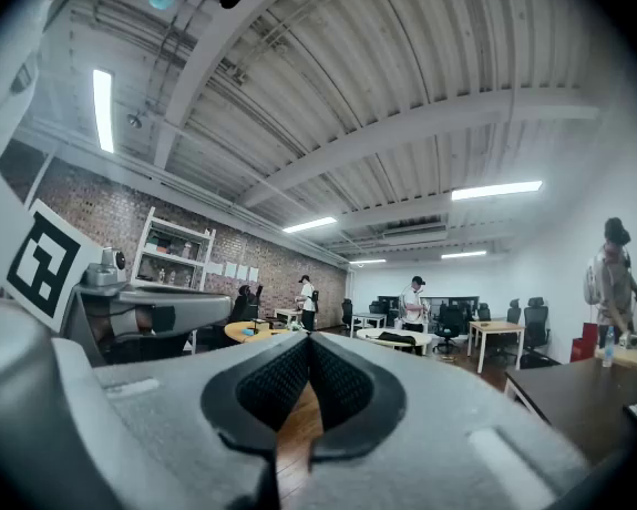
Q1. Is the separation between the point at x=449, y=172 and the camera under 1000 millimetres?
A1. Nope.

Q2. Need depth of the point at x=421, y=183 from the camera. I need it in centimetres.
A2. About 238.2 centimetres.

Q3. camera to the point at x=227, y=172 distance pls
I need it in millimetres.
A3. About 2474 millimetres.

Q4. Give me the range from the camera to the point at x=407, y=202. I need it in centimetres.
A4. About 286.4 centimetres.

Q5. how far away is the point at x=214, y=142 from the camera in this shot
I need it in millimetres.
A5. About 1820 millimetres.

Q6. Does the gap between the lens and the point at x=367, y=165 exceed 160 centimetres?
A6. Yep.

